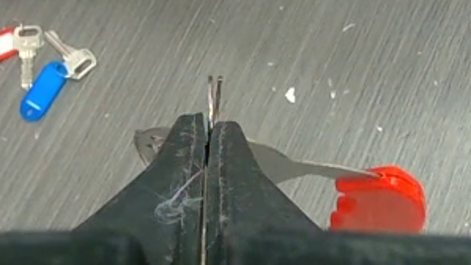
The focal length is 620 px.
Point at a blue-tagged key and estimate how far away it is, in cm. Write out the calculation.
Location: (51, 81)
Endpoints: (25, 119), (62, 63)
Apparent size = sqrt((62 - 25)^2 + (119 - 63)^2) = 67 px
True size ≈ 4.9 cm
Depth = focal length * true size / apparent size = 620 * 4.9 / 67 = 45.3 cm
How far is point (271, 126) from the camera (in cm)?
41.8
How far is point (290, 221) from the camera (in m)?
0.086
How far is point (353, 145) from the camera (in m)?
0.404
